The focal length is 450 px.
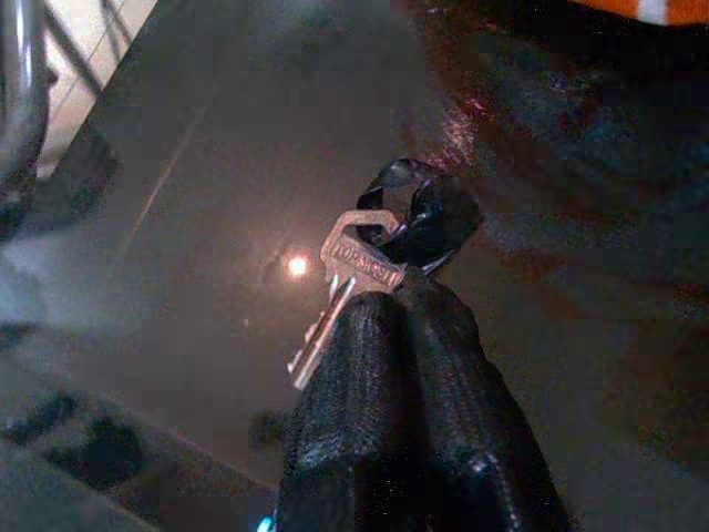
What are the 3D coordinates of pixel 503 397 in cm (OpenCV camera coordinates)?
(2.2, 2.0, 6.5)

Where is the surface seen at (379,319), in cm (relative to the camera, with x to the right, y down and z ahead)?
(0.4, 1.0, 7.7)

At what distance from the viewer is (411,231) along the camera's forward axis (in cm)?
11.9

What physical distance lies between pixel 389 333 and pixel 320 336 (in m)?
0.036

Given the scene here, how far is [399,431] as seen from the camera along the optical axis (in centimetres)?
5.8

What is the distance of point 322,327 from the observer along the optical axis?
0.357 feet

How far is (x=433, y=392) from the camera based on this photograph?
64 millimetres

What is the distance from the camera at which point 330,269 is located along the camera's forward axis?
11.4 cm

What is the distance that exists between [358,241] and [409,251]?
0.015 meters

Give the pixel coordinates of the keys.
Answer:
(345,292)

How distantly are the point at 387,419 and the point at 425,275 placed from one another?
5.5 cm

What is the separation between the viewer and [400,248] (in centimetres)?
11.8

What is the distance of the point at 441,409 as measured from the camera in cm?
6.1

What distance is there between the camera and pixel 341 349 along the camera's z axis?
0.070 m
